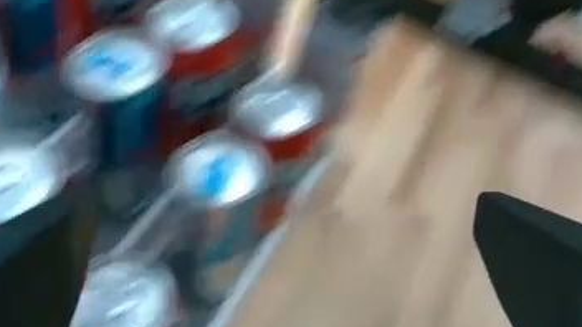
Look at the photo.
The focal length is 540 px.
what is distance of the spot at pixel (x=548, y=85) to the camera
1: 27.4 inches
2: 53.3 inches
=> 1
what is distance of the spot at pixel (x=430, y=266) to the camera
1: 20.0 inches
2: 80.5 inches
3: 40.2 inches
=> 1
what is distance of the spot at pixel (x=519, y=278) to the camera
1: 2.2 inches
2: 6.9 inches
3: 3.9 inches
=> 3
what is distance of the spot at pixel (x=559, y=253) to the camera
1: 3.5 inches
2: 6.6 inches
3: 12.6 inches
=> 1
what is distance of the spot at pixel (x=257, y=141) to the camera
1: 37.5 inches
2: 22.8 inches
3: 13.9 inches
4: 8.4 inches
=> 3
